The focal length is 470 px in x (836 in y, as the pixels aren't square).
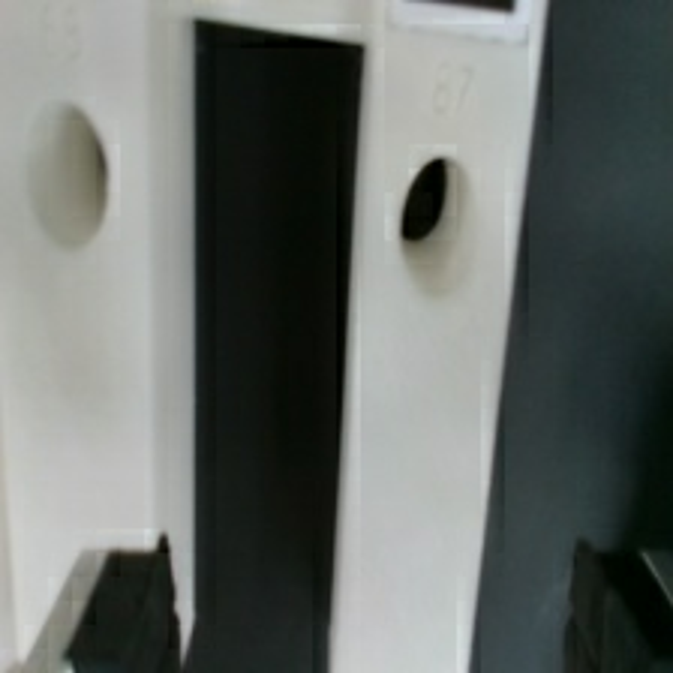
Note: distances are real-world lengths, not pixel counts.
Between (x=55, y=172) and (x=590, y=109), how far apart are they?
0.121 metres

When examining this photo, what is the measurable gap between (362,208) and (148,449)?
52mm

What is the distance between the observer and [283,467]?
0.432 ft

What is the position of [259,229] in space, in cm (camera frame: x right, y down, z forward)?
(-2.1, -1.5, 12.1)

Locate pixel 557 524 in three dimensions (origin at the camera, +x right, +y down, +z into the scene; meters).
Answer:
(0.062, 0.031, 0.136)

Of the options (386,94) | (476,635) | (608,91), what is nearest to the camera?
(386,94)

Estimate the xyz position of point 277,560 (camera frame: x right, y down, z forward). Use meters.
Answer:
(-0.018, 0.037, 0.137)

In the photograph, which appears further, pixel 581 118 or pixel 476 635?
pixel 476 635

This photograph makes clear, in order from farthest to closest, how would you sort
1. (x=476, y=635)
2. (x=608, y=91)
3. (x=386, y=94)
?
(x=476, y=635) > (x=608, y=91) > (x=386, y=94)

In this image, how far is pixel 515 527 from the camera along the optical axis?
0.446 ft

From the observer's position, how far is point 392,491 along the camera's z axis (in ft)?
0.328

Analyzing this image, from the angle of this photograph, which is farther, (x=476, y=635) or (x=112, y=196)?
(x=476, y=635)

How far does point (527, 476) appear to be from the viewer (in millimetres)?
134

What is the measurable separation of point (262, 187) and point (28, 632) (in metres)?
0.078

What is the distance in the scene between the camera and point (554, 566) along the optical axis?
138 millimetres

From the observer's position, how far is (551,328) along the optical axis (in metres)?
0.127

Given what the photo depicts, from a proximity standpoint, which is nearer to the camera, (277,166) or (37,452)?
(37,452)

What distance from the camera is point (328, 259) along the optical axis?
0.122 meters

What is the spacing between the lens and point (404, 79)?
8.6 centimetres

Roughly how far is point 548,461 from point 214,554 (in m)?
0.095

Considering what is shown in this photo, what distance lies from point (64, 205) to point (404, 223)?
75 mm

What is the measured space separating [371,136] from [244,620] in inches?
3.61

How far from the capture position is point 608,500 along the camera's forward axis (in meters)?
0.135
